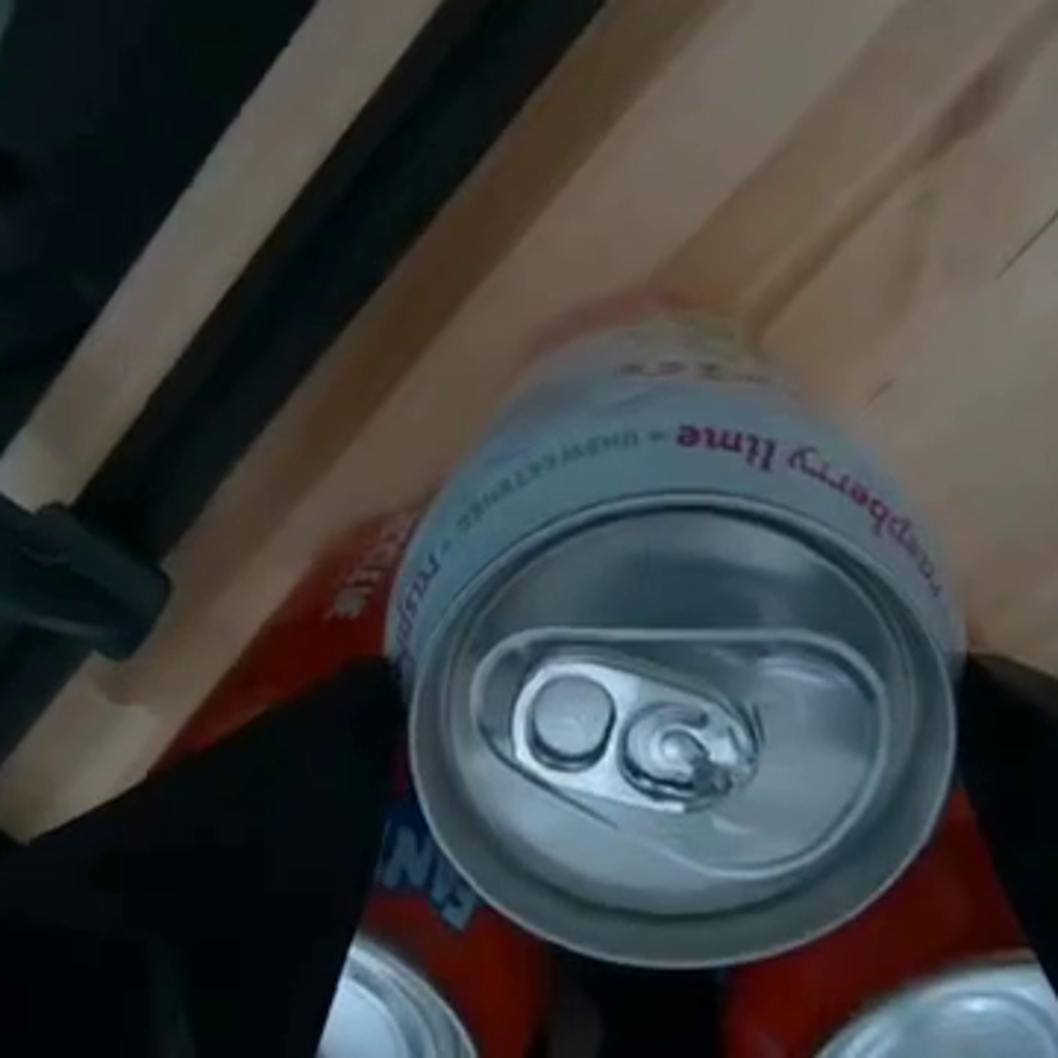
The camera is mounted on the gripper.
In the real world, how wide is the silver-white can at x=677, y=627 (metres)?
Close to 0.061 metres.

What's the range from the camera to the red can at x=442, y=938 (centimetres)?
Roughly 10.8 centimetres.

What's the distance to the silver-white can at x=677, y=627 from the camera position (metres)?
Its depth is about 0.091 metres.

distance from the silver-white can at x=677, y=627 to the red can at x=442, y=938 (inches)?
Straight line: 1.9 inches.

